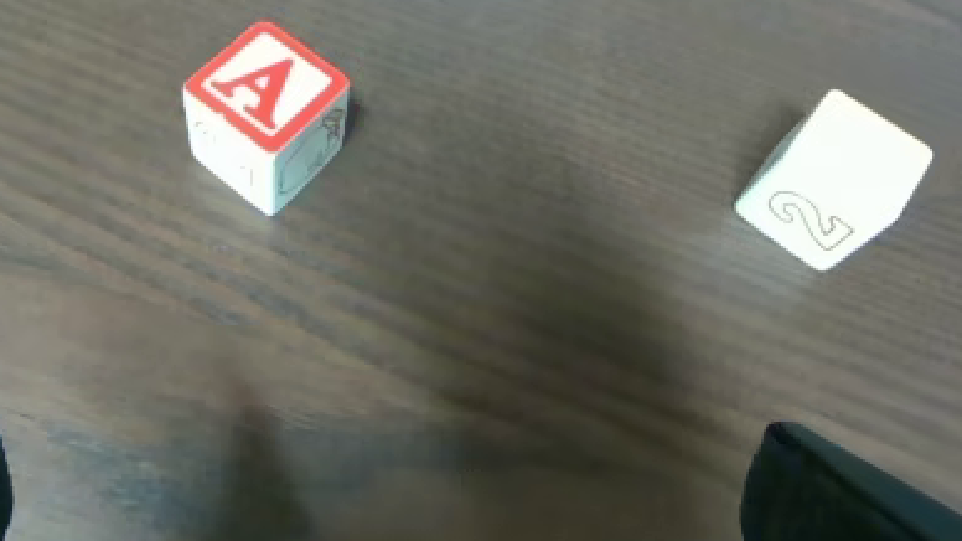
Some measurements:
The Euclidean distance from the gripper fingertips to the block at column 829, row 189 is 0.161 m.
